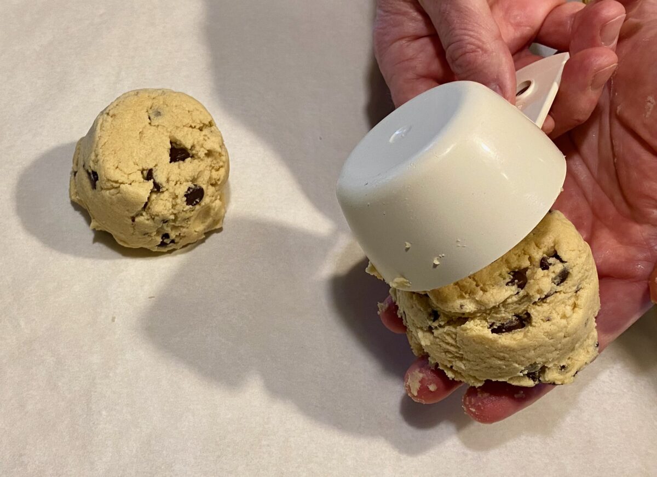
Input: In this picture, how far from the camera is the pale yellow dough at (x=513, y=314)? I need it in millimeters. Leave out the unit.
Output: 298
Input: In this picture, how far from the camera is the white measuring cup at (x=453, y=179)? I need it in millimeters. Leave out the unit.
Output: 259
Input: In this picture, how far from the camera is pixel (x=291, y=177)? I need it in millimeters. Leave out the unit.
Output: 396
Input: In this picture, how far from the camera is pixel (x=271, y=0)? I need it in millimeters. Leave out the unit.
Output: 443
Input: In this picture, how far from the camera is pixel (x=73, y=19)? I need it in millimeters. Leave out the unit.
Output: 429
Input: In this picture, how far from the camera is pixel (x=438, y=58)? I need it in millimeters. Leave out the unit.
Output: 382
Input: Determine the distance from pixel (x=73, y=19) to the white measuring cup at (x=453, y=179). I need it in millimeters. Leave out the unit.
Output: 254
